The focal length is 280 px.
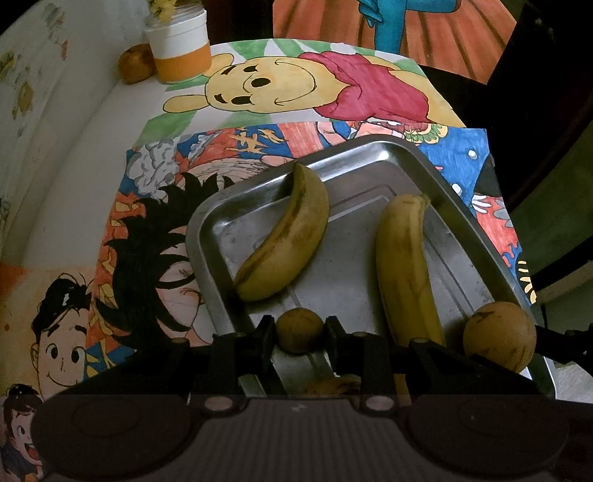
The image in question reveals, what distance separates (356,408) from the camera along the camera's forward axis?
56 mm

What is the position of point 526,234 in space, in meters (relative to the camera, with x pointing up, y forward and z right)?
(0.068, 0.634, 0.705)

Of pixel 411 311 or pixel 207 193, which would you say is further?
pixel 207 193

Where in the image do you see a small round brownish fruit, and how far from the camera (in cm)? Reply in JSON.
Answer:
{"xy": [299, 331], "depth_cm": 14.6}

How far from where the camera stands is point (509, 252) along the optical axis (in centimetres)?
19.8

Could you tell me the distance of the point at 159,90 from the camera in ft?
0.946

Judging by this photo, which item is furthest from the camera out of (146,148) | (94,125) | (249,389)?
(94,125)

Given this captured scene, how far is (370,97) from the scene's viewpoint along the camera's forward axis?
269mm

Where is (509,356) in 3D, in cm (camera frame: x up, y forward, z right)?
(-5.6, 11.4, 11.9)

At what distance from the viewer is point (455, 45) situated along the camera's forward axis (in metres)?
0.446

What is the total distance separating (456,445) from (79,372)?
227 mm

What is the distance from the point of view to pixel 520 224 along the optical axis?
0.651 metres

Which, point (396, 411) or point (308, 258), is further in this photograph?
point (308, 258)

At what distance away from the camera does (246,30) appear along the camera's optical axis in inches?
18.41

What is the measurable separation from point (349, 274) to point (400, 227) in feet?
0.154

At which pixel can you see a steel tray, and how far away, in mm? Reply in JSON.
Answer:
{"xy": [208, 230], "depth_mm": 191}

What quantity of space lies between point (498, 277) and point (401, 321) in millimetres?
98

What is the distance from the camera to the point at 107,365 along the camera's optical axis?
149 millimetres

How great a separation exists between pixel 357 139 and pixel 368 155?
17mm
